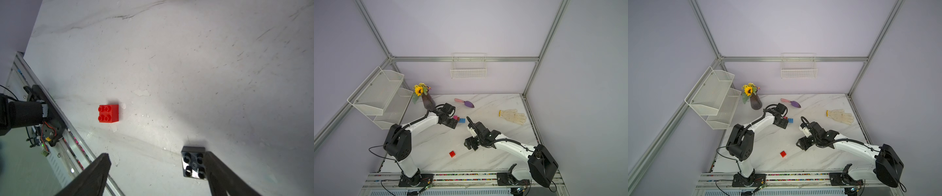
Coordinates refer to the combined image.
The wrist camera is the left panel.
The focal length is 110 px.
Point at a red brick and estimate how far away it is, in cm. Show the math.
Pixel: (108, 113)
Endpoints: (99, 113), (119, 113)
Size in the image = 119 - 99 = 20 px
Real size ≈ 3.7 cm
Distance from the camera = focal length · real size / size in the image = 110 · 3.7 / 20 = 20.4 cm
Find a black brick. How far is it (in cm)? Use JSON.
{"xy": [194, 163], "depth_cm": 14.5}
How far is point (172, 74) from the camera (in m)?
0.18
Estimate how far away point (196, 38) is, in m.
0.17
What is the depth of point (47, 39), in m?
0.35
